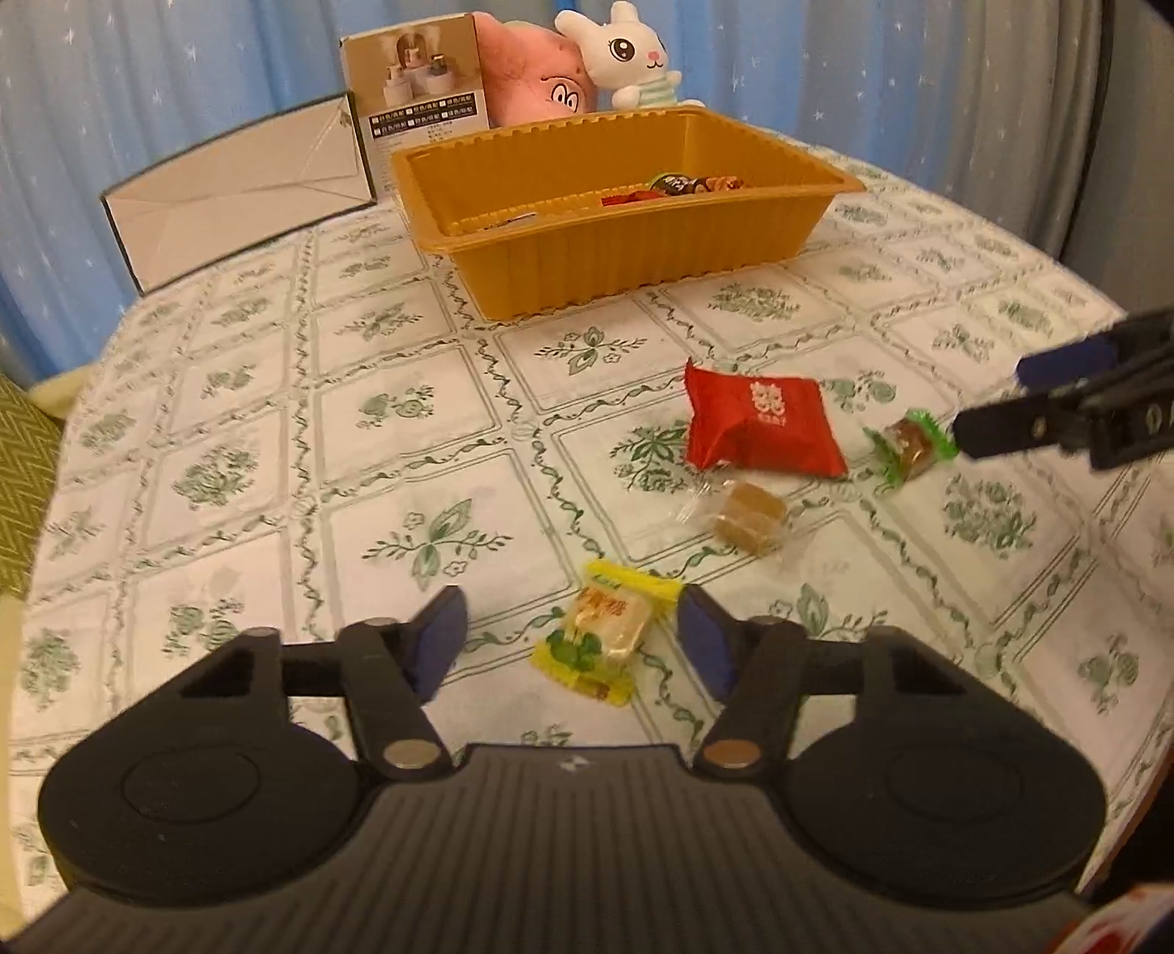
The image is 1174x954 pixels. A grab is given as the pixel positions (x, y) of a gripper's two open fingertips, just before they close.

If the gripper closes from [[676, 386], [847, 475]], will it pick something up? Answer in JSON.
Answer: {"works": false, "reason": "slips"}

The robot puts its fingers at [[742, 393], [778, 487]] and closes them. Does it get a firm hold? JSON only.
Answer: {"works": true}

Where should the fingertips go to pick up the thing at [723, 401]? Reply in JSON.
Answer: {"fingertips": [[660, 445], [843, 426]]}

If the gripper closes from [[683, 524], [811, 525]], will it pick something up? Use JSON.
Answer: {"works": true}

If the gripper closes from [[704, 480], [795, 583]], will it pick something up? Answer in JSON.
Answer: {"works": false, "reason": "blocked"}

